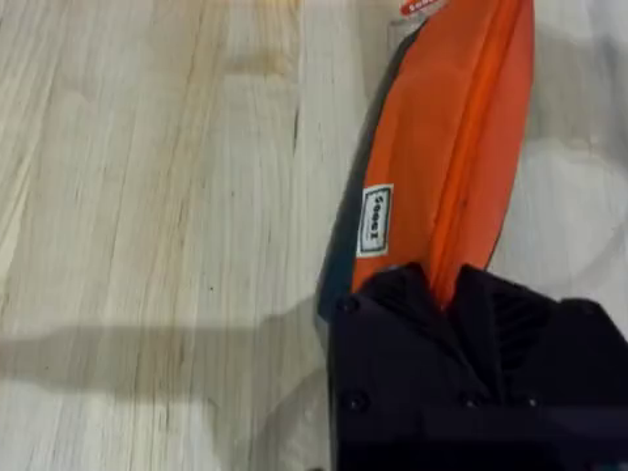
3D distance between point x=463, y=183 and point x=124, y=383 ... 0.183 m
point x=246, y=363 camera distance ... 0.246 m
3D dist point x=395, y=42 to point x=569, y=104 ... 0.136 m
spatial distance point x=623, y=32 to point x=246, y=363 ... 0.385 m
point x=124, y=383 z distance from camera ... 0.232 m
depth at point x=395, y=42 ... 0.326 m
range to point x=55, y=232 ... 0.246 m
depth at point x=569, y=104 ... 0.343 m
